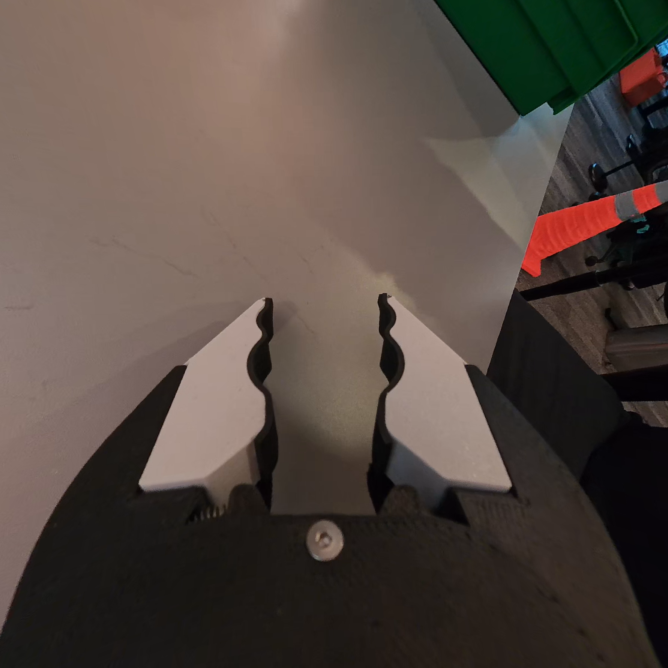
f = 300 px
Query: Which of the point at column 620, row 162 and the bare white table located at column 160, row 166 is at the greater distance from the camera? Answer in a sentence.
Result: Checking the point at column 620, row 162 against the bare white table located at column 160, row 166, the farther from the camera turns out to be the point at column 620, row 162.
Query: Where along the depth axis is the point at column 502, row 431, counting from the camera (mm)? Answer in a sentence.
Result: From the viewpoint of this photo, the point at column 502, row 431 is 73 millimetres away.
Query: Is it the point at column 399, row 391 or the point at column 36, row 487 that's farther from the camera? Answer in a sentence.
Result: Of the point at column 399, row 391 and the point at column 36, row 487, the more remote from the camera is the point at column 36, row 487.
